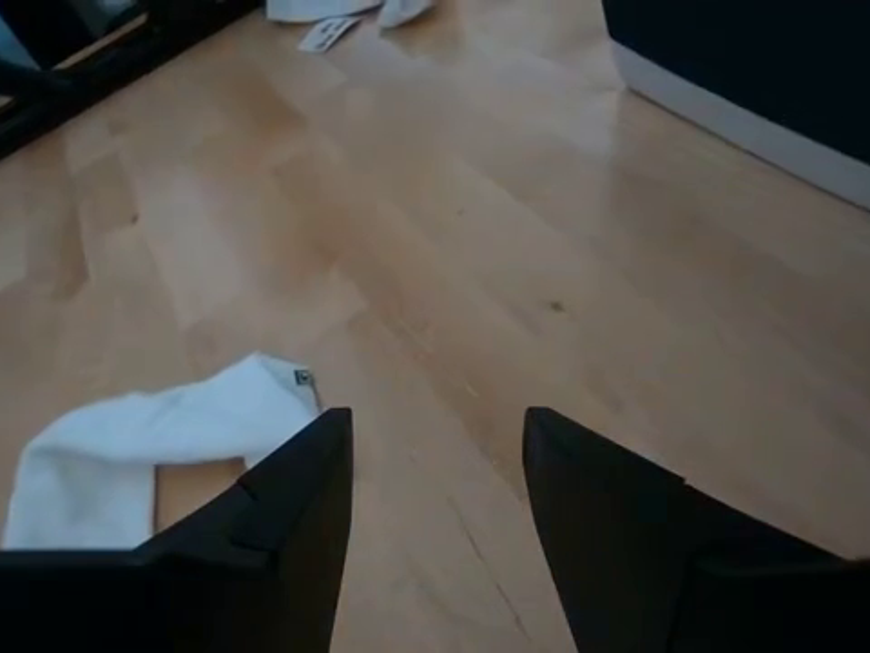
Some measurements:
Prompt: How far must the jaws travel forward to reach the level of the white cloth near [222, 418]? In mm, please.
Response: 113 mm from the fingertips.

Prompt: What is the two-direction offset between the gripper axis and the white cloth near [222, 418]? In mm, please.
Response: Go 75 mm to the left and 61 mm down.

